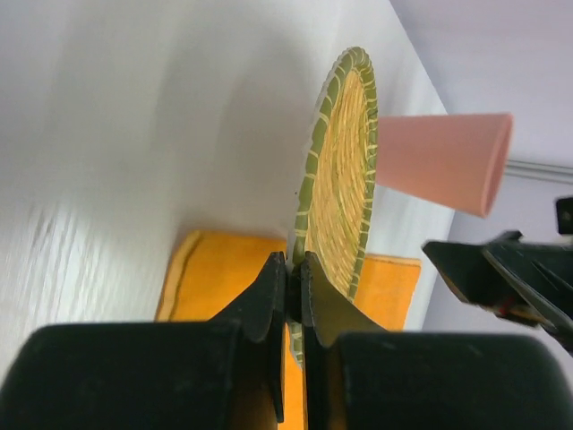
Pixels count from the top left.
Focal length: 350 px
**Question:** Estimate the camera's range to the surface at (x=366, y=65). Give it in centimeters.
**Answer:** Looking through the camera, the surface at (x=366, y=65) is about 19.1 centimeters away.

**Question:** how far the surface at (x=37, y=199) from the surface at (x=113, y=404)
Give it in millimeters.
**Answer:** A string stretched from the surface at (x=37, y=199) to the surface at (x=113, y=404) would measure 143 millimeters.

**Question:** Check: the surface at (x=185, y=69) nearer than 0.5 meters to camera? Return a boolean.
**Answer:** true

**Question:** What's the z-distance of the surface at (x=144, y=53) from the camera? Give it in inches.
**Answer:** The distance between the lens and the surface at (x=144, y=53) is 6.4 inches.

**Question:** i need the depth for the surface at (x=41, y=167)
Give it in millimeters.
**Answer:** The surface at (x=41, y=167) has a depth from the camera of 139 millimeters.

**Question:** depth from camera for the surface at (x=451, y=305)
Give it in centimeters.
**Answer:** From where the picture was taken, the surface at (x=451, y=305) is about 84.3 centimeters away.

